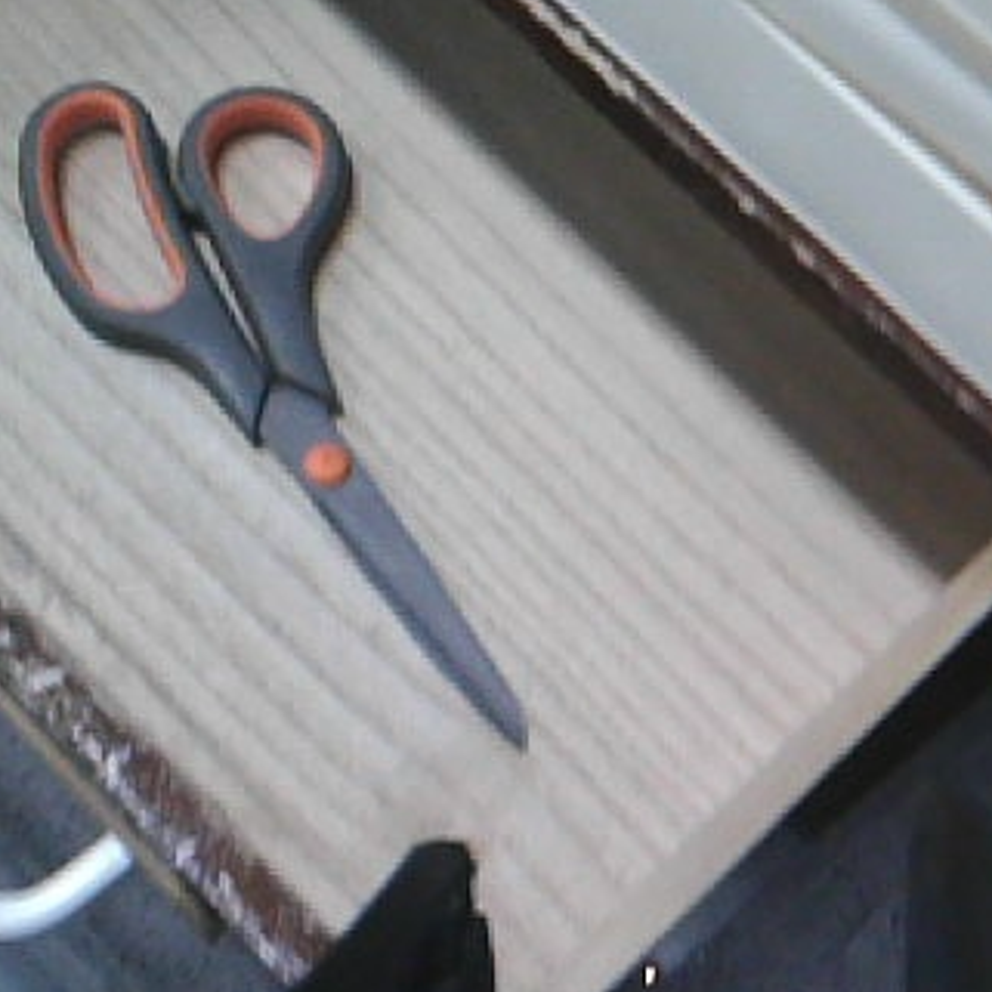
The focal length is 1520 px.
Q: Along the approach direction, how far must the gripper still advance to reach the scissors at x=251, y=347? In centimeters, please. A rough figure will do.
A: 25
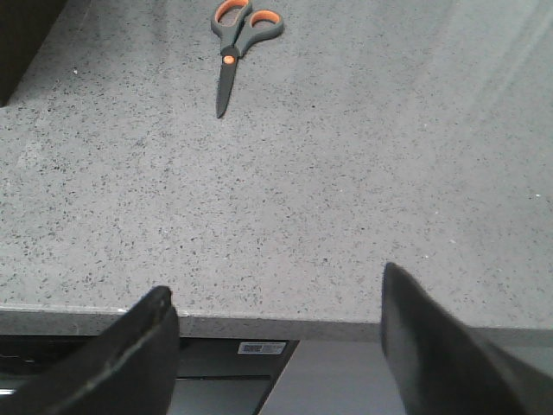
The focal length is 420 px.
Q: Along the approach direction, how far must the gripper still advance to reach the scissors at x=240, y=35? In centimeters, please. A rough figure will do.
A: 39
